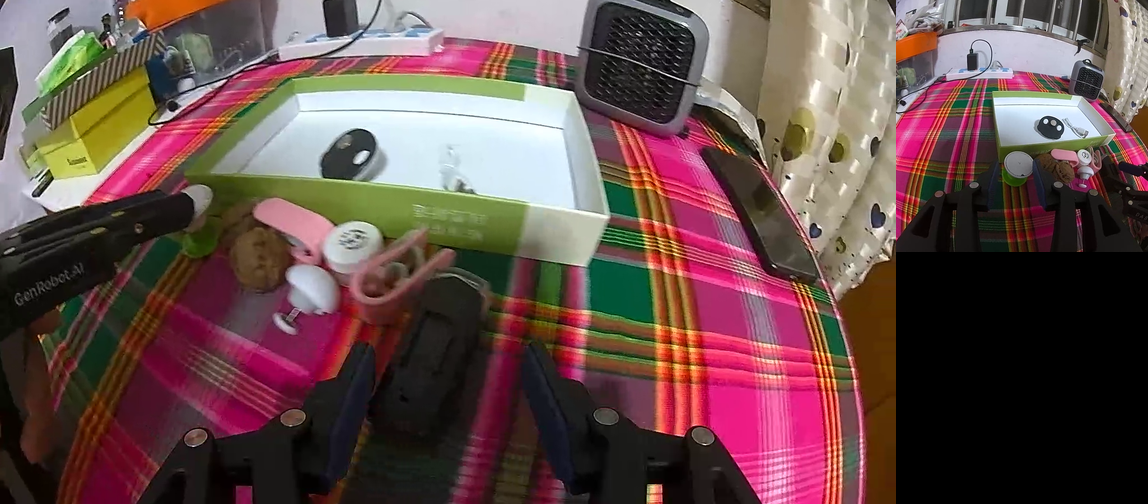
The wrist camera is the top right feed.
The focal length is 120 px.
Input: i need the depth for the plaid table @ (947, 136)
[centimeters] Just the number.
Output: 17.5
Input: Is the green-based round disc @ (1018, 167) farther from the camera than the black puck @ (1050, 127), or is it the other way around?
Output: black puck
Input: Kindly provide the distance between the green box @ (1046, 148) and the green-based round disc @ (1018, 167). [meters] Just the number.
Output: 0.052
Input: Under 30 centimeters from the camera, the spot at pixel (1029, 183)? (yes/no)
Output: Yes
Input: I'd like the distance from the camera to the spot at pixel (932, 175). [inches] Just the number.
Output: 4.7
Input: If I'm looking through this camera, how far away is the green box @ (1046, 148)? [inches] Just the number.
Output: 6.1
